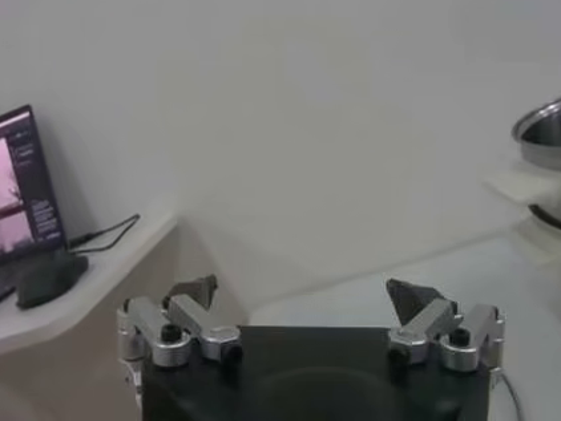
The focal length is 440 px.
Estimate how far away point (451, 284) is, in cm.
61.6
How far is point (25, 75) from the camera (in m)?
0.73
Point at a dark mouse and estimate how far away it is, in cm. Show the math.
Pixel: (47, 282)
Edges: (17, 299), (86, 257)
Size in pixels = √((86 − 17)² + (299 − 257)²) = 81 px
True size ≈ 9.3 cm
Distance from the camera = focal length × true size ÷ size in pixels = 440 × 9.3 ÷ 81 = 50.5 cm
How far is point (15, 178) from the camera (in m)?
0.74
